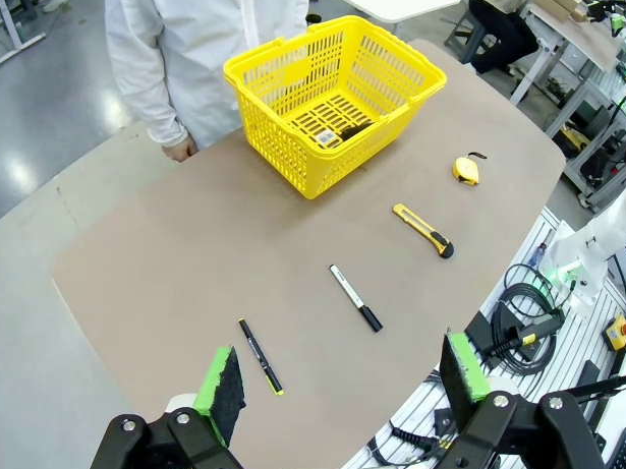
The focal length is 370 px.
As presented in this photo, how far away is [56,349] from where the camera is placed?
126.8 centimetres

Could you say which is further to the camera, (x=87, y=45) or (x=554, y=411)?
(x=87, y=45)

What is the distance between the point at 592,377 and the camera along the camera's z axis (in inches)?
29.07

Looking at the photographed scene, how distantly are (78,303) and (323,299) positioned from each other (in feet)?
1.396

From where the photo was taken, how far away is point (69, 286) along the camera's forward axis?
544 millimetres

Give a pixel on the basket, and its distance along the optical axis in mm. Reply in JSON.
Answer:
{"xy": [293, 161], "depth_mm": 600}

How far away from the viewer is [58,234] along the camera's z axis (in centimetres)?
150.5

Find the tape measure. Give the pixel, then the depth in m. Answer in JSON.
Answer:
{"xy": [464, 169], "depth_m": 0.761}

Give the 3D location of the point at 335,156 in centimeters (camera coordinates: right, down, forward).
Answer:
(3.2, -11.3, 51.8)

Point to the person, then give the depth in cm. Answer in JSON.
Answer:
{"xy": [183, 49], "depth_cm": 66.3}

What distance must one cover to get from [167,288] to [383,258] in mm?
383

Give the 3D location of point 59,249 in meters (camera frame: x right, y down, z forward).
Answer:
(-1.214, 0.060, 1.472)

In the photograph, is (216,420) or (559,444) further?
(216,420)

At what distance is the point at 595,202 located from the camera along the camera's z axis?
6.682ft

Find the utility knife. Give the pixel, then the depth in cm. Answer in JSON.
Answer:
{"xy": [424, 229], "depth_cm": 69.1}

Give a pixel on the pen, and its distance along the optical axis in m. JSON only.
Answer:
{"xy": [260, 356], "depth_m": 0.546}

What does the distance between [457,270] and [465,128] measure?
0.404m

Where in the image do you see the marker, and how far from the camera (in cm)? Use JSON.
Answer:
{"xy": [355, 298], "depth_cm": 60.8}

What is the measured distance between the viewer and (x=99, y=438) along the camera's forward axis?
3.749ft

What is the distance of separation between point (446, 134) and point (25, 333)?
5.946ft

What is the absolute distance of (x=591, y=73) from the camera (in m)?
1.625

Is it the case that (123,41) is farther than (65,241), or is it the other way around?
(65,241)

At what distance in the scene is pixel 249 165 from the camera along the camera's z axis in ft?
2.317
